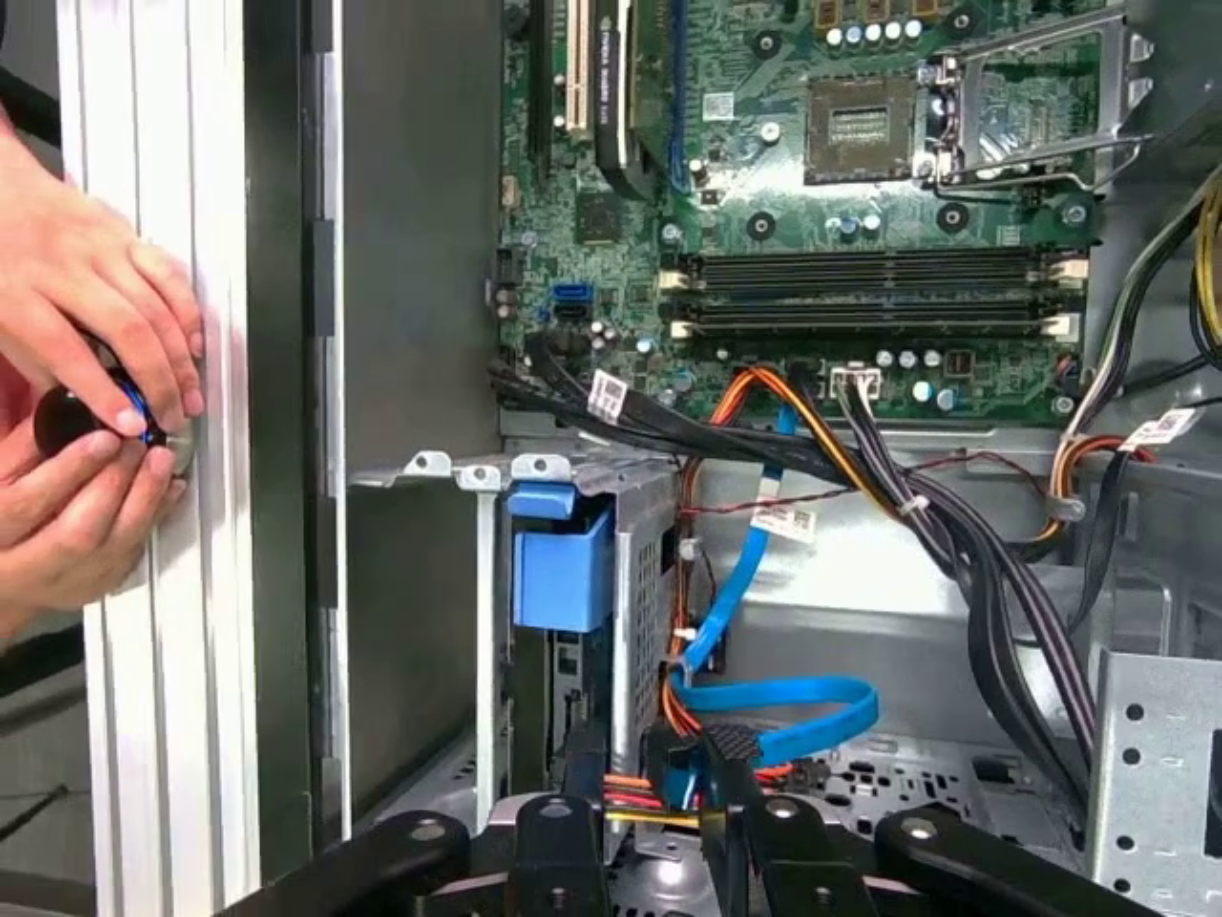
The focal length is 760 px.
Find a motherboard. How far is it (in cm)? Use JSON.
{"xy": [745, 182], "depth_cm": 32.1}
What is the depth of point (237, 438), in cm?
42.7
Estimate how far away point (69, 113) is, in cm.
44.3
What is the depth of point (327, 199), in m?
0.206
